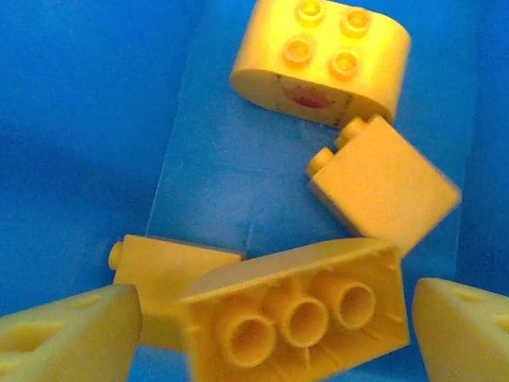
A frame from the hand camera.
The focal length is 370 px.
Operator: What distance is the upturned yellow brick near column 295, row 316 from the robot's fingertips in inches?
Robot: 0.5
